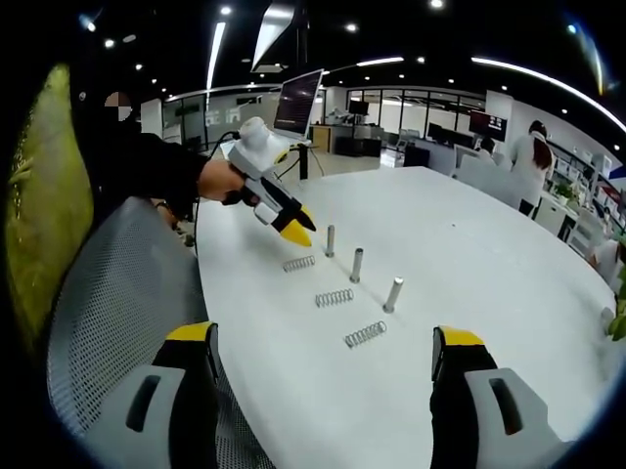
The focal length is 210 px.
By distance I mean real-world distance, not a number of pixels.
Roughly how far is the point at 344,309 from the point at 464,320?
0.613ft

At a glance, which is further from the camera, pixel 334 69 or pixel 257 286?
pixel 334 69

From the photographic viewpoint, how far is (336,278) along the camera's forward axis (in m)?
0.321

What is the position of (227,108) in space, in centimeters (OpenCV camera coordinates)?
(-260.3, -362.2, 452.0)

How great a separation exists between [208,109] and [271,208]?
20.590ft

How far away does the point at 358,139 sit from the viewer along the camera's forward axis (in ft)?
15.346

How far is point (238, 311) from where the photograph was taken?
0.260 meters

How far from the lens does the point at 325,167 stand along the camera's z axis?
385.0 cm

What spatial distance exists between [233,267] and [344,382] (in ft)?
0.844

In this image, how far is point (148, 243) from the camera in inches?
9.04

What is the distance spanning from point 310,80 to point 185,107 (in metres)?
6.255

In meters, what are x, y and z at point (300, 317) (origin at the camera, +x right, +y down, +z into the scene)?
(-0.027, 0.103, 0.259)

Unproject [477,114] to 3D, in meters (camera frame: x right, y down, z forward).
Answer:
(2.407, -1.907, 2.056)

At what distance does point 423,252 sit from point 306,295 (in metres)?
0.250

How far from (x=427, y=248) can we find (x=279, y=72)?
620.9 centimetres

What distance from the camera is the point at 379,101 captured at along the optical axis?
16.515ft

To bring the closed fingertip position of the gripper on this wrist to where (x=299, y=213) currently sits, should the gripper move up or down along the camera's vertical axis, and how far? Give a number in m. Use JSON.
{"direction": "up", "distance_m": 0.104}

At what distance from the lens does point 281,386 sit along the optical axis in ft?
0.582

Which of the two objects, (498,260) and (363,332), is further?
(498,260)

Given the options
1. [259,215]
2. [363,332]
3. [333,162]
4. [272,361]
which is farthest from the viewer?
[333,162]

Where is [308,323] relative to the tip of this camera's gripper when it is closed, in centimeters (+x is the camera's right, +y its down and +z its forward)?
(-2.0, 4.8, 12.5)

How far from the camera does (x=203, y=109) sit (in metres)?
4.352

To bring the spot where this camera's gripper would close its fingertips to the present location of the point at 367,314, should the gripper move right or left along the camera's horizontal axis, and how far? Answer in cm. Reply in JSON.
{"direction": "right", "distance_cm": 5.9}

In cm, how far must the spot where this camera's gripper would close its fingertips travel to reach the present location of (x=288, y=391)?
11.6

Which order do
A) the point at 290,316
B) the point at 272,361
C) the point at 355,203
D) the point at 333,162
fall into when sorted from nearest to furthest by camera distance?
the point at 272,361 → the point at 290,316 → the point at 355,203 → the point at 333,162

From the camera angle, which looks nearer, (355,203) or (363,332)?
(363,332)

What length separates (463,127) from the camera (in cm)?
413.2
